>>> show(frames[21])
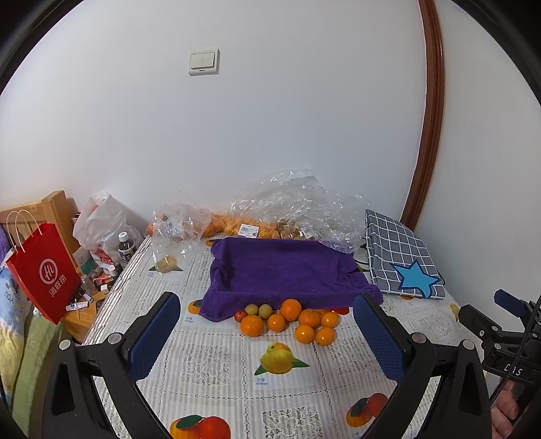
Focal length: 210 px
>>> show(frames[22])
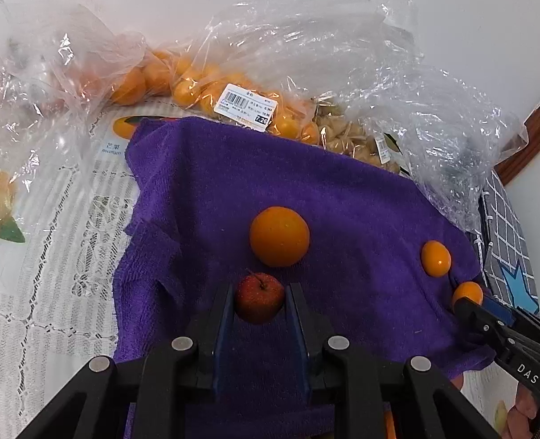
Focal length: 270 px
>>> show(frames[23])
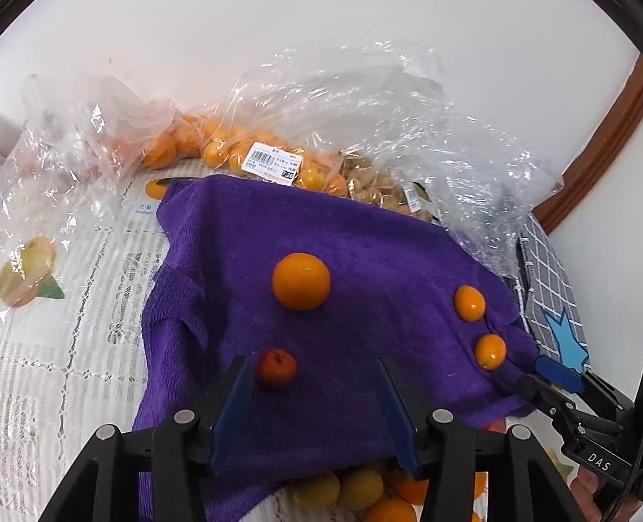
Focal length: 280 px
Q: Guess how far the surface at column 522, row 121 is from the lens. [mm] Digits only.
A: 371
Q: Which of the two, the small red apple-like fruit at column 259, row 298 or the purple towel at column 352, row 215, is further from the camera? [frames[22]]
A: purple towel
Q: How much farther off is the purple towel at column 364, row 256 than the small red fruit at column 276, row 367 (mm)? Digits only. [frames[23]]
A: 123
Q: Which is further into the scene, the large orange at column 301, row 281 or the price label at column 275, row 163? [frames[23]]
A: price label
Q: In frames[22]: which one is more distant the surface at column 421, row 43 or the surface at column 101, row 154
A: surface at column 421, row 43
